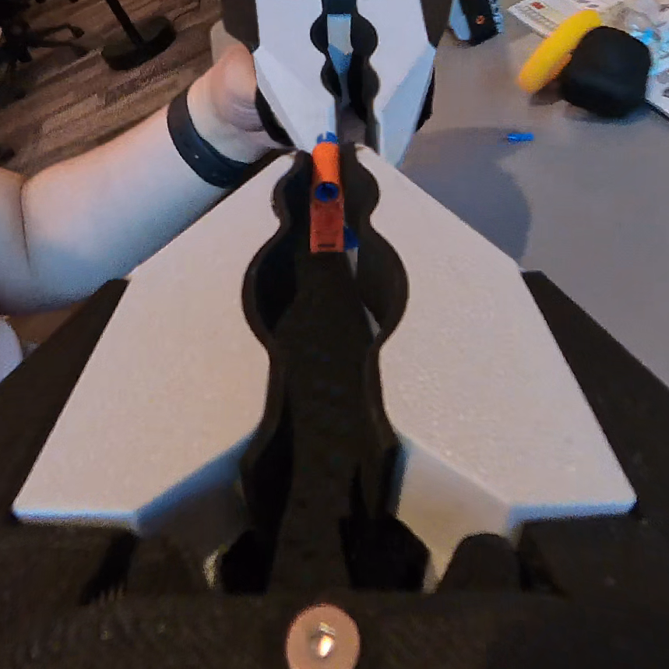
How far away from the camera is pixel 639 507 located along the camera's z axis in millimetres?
69

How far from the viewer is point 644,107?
38.2 centimetres

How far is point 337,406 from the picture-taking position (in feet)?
1.032

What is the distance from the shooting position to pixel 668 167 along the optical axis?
34.7 centimetres

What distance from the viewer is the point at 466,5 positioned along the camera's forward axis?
473 millimetres

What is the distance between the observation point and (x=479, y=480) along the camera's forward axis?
7.1 cm

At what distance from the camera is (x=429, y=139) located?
17.55 inches

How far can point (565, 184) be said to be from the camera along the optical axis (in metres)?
0.369

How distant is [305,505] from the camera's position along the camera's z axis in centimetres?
29.1
